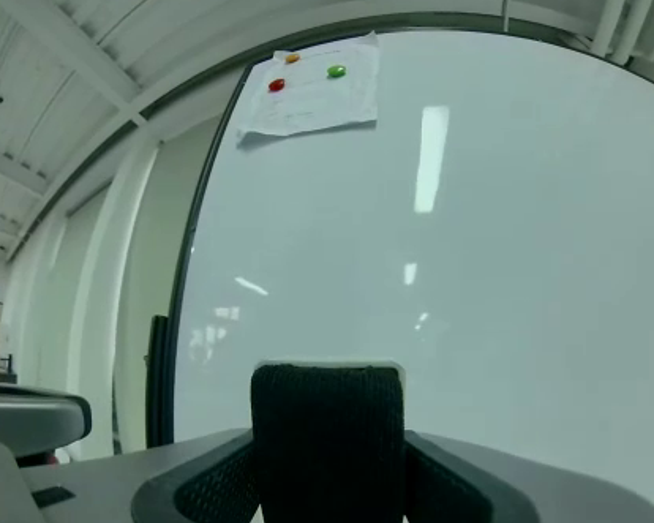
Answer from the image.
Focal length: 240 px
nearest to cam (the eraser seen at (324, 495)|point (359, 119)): the eraser seen at (324, 495)
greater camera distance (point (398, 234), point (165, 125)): point (165, 125)
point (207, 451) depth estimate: 65 millimetres
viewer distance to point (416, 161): 246 millimetres
